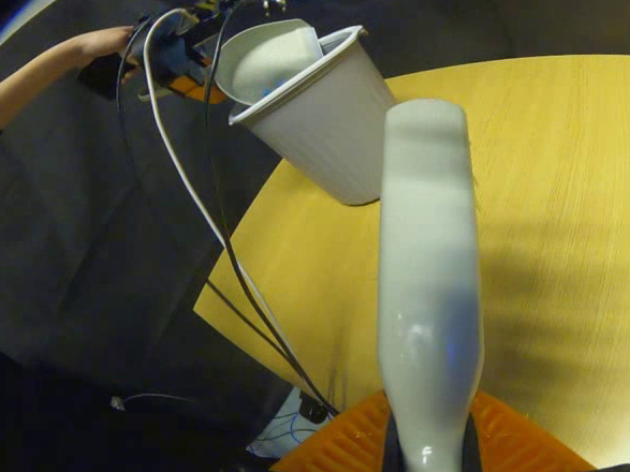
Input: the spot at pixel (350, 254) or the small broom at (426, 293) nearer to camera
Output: small broom at (426, 293)
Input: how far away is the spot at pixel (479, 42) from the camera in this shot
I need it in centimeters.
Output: 60.5
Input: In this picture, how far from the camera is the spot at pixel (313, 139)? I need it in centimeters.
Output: 46.0
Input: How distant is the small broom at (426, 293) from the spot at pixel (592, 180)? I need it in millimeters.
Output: 387
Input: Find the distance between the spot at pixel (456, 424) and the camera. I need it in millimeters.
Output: 80
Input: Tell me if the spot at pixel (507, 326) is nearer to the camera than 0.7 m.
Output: yes
